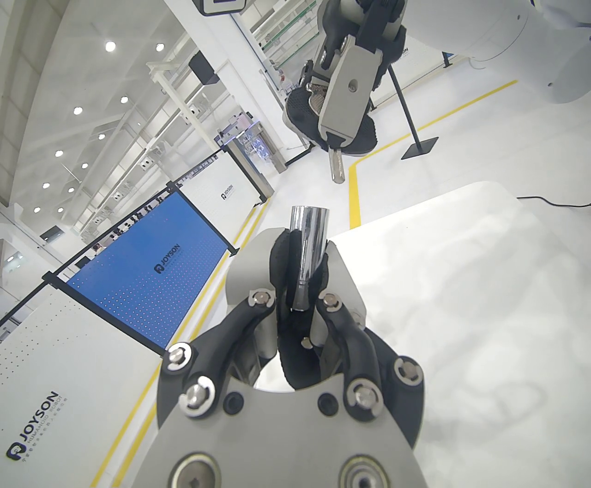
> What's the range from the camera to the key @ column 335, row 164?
Roughly 0.123 meters.
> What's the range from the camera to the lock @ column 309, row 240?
Roughly 0.101 meters.
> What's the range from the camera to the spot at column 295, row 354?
Roughly 0.103 meters.
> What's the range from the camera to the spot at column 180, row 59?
Roughly 4.331 meters.
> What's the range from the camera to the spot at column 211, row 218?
Roughly 2.995 meters.
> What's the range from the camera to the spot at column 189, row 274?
Roughly 2.427 meters.
